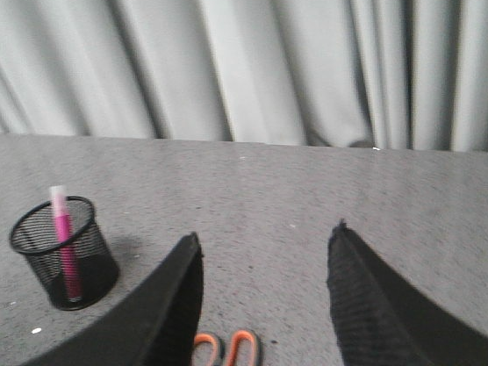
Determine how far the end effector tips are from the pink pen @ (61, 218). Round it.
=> About 44 centimetres from the pink pen @ (61, 218).
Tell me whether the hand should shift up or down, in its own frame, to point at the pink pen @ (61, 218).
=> Go down.
